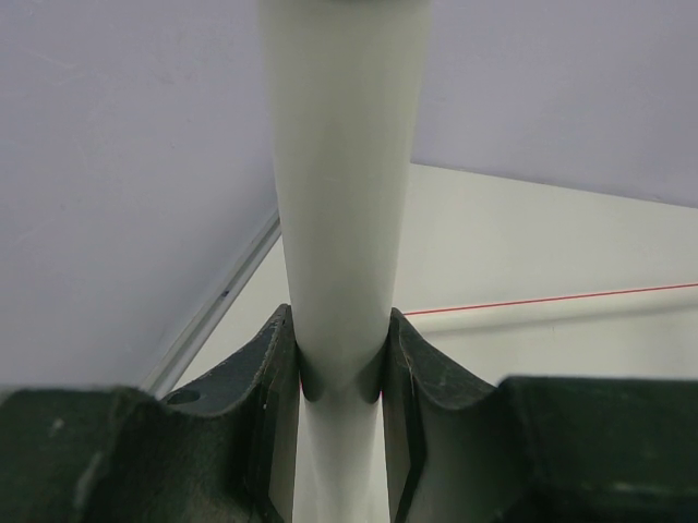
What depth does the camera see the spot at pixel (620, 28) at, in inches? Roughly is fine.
20 inches

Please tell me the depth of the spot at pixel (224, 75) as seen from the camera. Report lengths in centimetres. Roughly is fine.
48 centimetres

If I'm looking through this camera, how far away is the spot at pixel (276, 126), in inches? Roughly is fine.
3 inches

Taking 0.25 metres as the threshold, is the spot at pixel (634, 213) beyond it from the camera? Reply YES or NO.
YES

